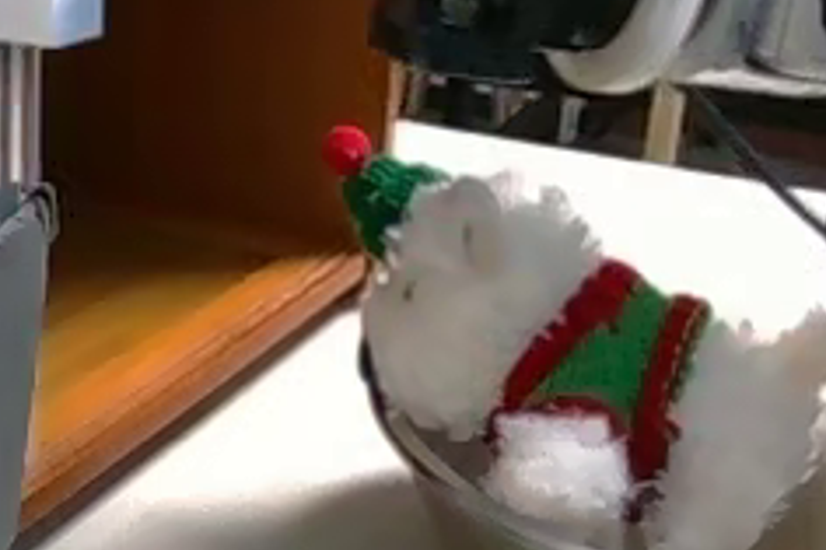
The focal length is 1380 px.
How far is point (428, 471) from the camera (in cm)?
33.6
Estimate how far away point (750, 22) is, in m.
0.347
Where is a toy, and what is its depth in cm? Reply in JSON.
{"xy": [642, 425], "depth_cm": 32.6}
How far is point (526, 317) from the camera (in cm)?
33.9
